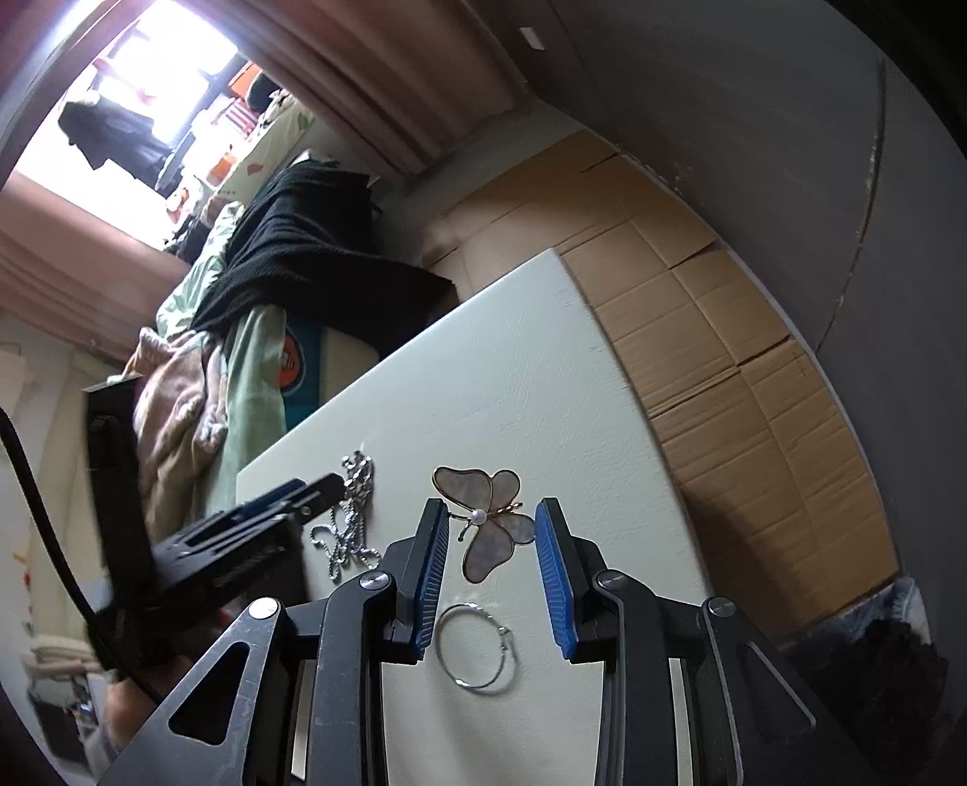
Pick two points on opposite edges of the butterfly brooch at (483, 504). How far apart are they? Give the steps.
Actual size: about 3.6 cm
Opposite edges: (472, 469), (503, 563)
Size in the image = sqrt((503 - 472)^2 + (563 - 469)^2) = 99 px
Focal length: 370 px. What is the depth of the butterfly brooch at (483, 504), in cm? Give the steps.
Depth = focal length * actual size / size in the image = 370 * 3.6 / 99 = 13.5 cm
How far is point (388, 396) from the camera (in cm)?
26.6
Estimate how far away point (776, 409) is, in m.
0.461
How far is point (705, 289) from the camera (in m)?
0.581
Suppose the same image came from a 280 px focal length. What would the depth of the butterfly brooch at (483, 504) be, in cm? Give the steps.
Depth = focal length * actual size / size in the image = 280 * 3.6 / 99 = 10.2 cm
